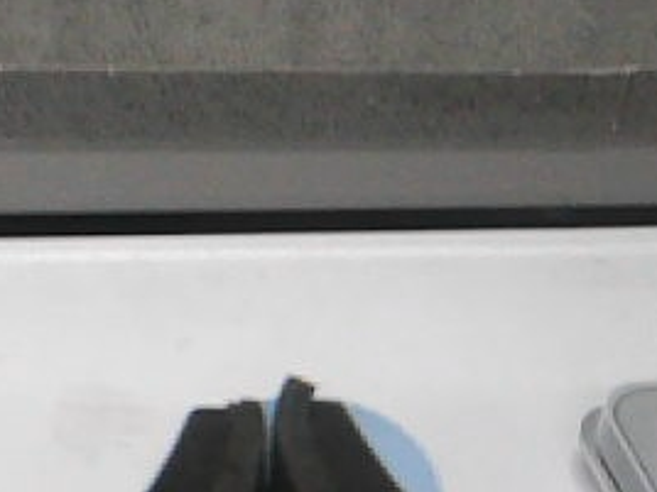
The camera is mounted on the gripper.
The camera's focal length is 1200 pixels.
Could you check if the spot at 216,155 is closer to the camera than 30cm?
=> Nope
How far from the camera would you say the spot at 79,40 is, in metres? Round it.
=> 0.55m
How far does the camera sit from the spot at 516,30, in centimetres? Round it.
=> 60cm
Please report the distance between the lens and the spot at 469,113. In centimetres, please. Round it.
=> 57cm
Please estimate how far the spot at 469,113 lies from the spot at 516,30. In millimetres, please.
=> 59mm
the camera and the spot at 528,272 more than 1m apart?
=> Nope
